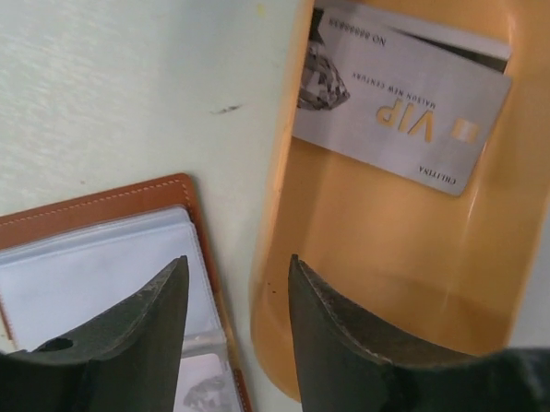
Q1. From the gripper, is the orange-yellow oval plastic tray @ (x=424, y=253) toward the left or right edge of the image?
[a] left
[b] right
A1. [b] right

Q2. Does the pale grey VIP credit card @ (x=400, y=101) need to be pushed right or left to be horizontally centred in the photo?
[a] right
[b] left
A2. [b] left

